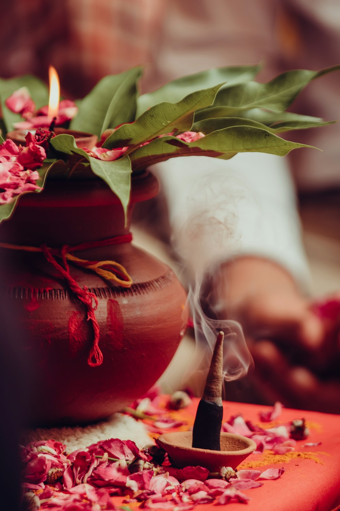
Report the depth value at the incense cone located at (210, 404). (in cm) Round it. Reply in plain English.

The depth of the incense cone located at (210, 404) is 57 cm.

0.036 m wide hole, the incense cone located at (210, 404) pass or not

Yes.

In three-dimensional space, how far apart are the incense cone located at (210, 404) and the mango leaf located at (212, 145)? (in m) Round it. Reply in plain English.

As the crow flies, the incense cone located at (210, 404) to the mango leaf located at (212, 145) is 0.17 m.

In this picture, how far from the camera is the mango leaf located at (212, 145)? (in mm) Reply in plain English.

The mango leaf located at (212, 145) lies at roughly 567 mm from the camera.

